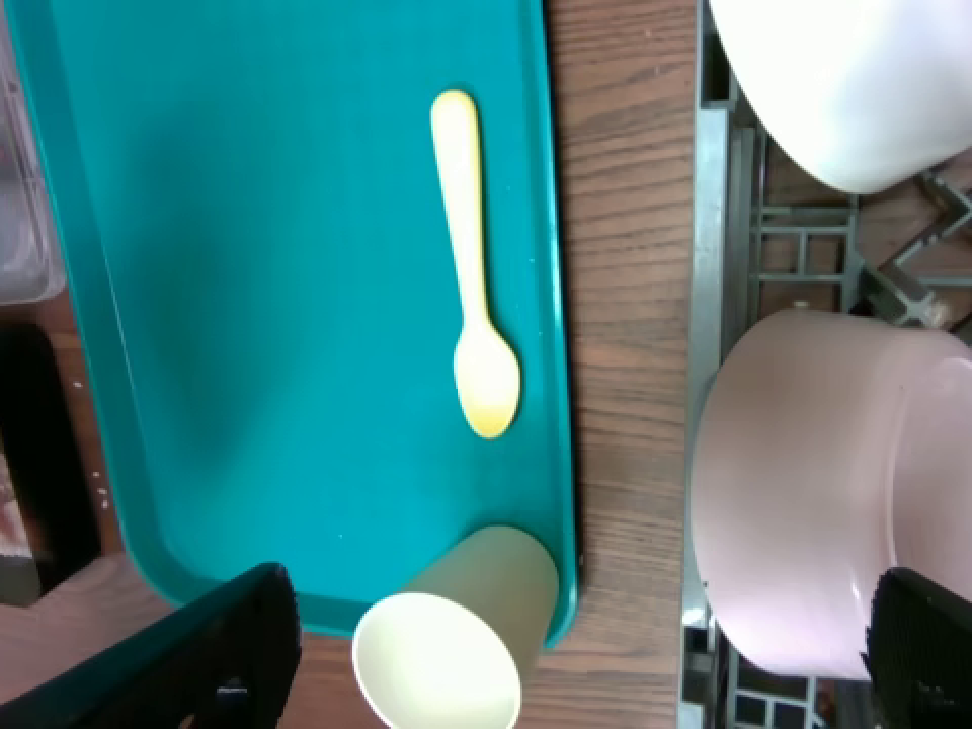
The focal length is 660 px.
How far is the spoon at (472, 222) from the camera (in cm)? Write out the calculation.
True span ≈ 15.9 cm
Edges: (461, 92), (492, 437)
Span in the image = sqrt((492 - 461)^2 + (437 - 92)^2) = 346 px
Depth = focal length * true span / span in the image = 660 * 15.9 / 346 = 30.3 cm
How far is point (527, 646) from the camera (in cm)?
27.8
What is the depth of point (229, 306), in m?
0.365
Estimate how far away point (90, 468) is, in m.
0.434
